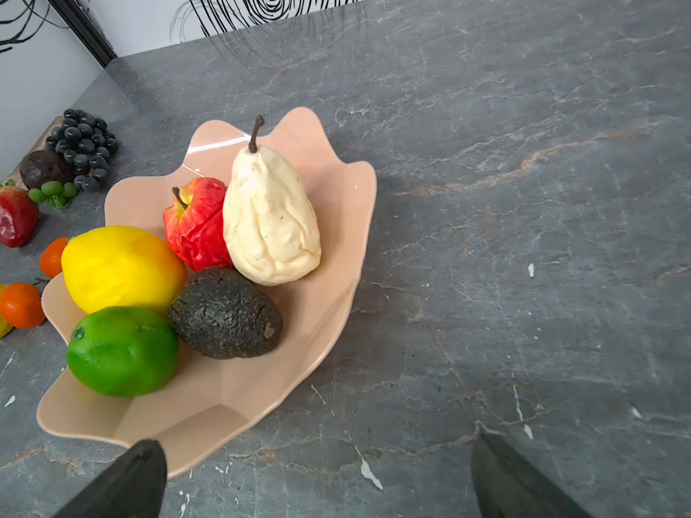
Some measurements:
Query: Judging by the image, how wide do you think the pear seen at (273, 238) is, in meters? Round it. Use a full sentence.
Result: The estimated width of the pear seen at (273, 238) is 0.05 m.
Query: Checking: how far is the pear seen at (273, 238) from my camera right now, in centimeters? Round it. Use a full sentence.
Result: The z-distance from the camera to the pear seen at (273, 238) is 20 cm.
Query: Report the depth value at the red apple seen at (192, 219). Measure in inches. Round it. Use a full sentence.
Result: From the lens, the red apple seen at (192, 219) is about 9 in away.
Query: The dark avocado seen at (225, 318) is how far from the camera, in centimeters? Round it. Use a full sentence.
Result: The depth of the dark avocado seen at (225, 318) is 20 cm.
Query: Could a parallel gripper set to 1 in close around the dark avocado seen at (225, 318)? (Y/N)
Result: N.
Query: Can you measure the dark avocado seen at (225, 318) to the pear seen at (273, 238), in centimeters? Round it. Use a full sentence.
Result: Going straight from the dark avocado seen at (225, 318) to the pear seen at (273, 238) covers 5 cm.
